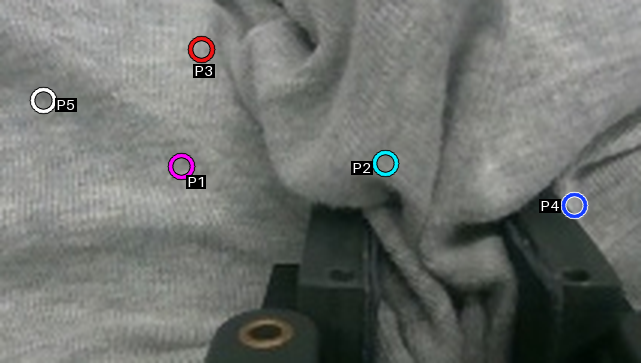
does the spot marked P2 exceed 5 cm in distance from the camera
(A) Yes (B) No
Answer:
A
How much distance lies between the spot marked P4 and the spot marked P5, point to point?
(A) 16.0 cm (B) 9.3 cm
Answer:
B
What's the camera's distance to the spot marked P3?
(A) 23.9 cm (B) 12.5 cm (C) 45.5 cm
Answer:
B
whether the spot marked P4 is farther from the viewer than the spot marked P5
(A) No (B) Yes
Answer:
A
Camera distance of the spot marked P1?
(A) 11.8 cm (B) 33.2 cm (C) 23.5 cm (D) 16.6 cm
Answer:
A
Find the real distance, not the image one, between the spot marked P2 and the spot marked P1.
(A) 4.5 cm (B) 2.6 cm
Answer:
A
